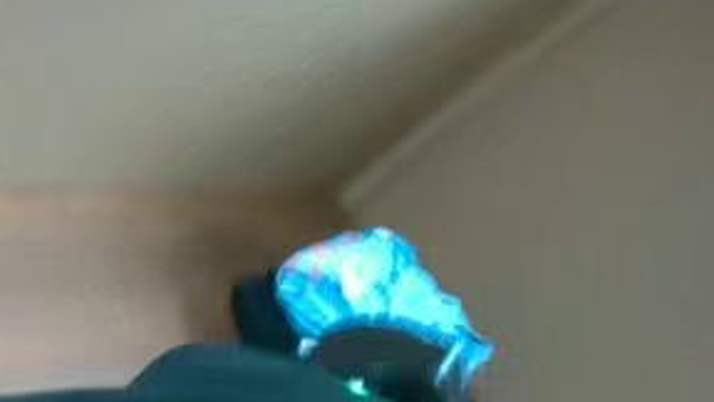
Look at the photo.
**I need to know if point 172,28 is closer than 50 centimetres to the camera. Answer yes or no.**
No.

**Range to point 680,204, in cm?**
The camera is 93.0 centimetres from point 680,204.

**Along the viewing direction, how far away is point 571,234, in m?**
1.005 metres from the camera.

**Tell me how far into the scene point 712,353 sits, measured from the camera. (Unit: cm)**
The camera is 90.3 centimetres from point 712,353.

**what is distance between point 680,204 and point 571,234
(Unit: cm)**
I'd say 13.6 centimetres.

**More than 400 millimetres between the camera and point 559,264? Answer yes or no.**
Yes.

